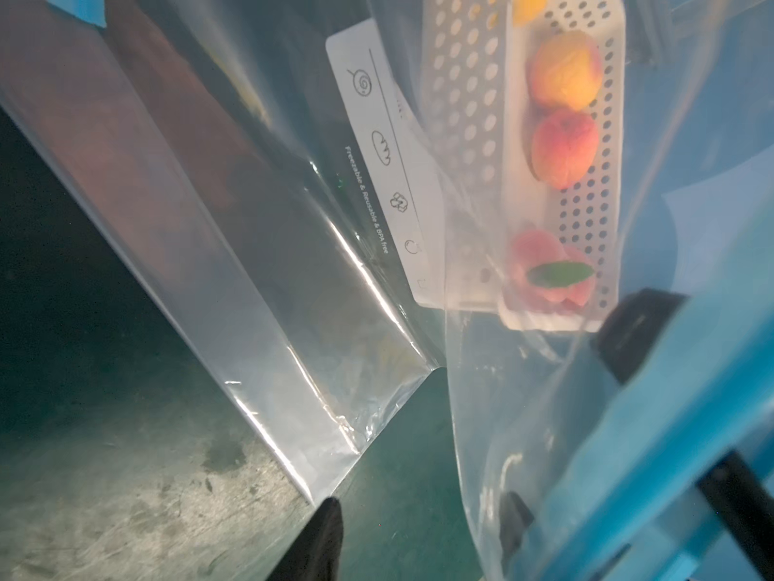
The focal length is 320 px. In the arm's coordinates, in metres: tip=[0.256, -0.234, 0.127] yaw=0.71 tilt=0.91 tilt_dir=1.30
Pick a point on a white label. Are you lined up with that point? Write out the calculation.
White label: at (400, 164)
Going straight down, the gripper lands at: (267, 415)
Gap right in the picture ≈ 0.088 m
Gap up in the picture ≈ 0.146 m
Picture right, in the arm's axes = (cos(yaw), sin(yaw)) = (cos(0.71), sin(0.71)) = (0.758, 0.652)
Picture up, in the arm's axes = (-sin(yaw), cos(yaw)) = (-0.652, 0.758)
Move = gap right * picture right + gap up * picture up = 0.088 * (0.758, 0.652) + 0.146 * (-0.652, 0.758) = (-0.028, 0.168) m
Target = tip + move = (0.256, -0.234) + (-0.028, 0.168) = (0.228, -0.066) m
Distance to move = sqrt((-0.028)^2 + 0.168^2) = 0.170 m
Lined up (within 0.02 m)? 0.170 >= 0.02, so no
